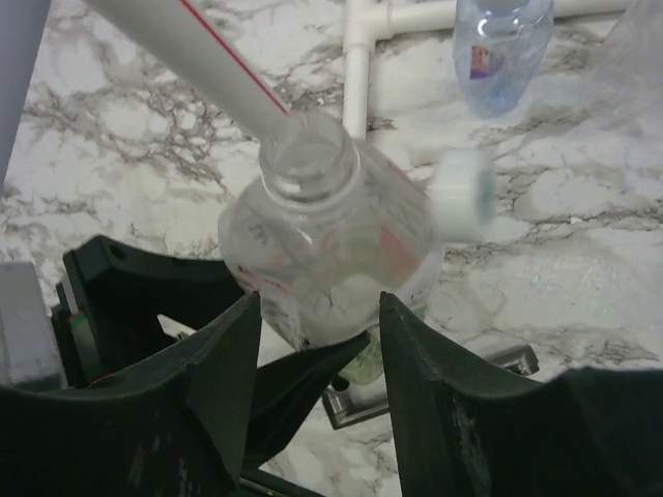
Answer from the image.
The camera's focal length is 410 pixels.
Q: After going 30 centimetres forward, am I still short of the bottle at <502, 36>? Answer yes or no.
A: No
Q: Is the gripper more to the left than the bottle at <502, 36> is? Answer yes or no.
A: Yes
